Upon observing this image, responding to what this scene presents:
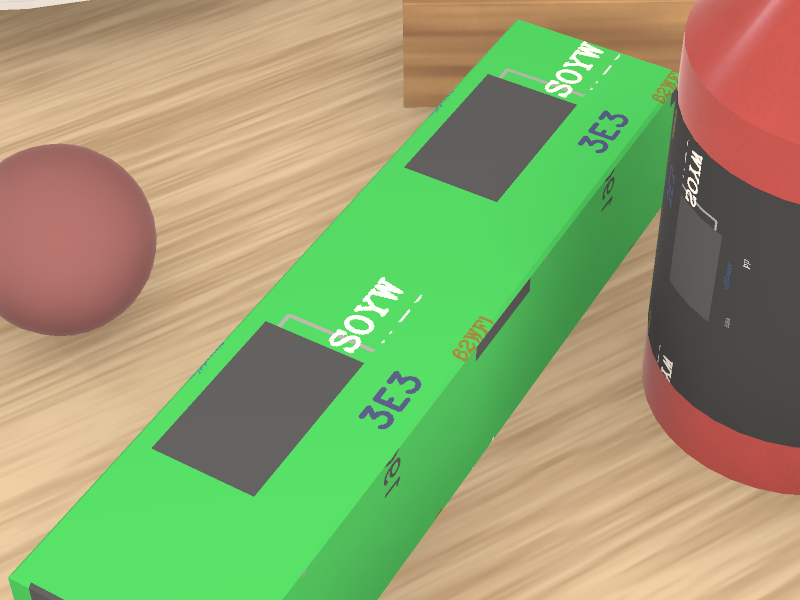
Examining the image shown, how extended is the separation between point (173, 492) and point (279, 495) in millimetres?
19

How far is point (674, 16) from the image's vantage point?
1.443 ft

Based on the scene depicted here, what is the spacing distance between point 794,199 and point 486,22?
0.145m

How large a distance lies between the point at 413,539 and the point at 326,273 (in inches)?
2.24

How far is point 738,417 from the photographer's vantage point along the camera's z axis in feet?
1.170

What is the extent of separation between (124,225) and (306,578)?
0.344ft

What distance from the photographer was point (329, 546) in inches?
12.37

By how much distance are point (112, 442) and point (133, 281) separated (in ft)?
0.117

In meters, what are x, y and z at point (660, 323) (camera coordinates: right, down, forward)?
(0.054, 0.005, 0.366)

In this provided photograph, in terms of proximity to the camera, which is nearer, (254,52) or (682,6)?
(682,6)

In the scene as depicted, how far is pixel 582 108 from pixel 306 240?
0.075 meters

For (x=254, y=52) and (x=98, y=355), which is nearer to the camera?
(x=98, y=355)

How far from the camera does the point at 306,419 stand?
1.089 ft

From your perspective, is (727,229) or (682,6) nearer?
(727,229)

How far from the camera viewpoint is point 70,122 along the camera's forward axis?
1.499 ft

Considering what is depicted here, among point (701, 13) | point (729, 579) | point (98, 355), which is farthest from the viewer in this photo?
point (98, 355)

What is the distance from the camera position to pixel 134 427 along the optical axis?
38.2 cm

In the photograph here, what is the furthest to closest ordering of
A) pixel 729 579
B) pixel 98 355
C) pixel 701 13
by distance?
pixel 98 355
pixel 729 579
pixel 701 13

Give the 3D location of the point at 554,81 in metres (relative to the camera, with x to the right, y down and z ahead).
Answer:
(0.036, -0.050, 0.405)

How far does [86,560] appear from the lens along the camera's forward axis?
1.013ft

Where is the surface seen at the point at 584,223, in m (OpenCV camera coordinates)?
(0.040, -0.016, 0.379)

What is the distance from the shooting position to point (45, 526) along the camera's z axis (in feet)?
1.190

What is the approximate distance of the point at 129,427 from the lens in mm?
382
